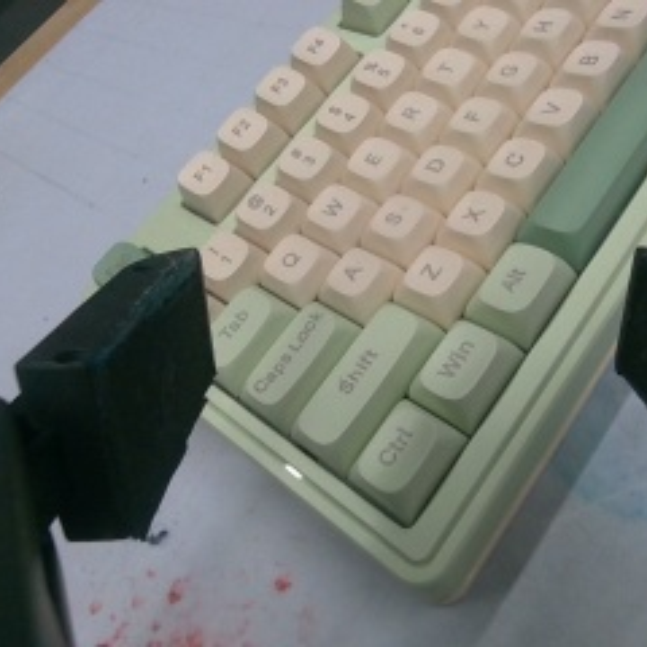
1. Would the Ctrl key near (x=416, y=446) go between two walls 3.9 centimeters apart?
yes
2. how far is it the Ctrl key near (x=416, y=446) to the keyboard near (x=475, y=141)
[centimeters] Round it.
about 8 centimeters
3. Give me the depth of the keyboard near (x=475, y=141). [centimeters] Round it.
about 16 centimeters
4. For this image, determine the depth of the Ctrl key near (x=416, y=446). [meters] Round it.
about 0.12 meters
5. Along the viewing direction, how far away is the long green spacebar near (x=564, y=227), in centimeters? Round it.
about 14 centimeters
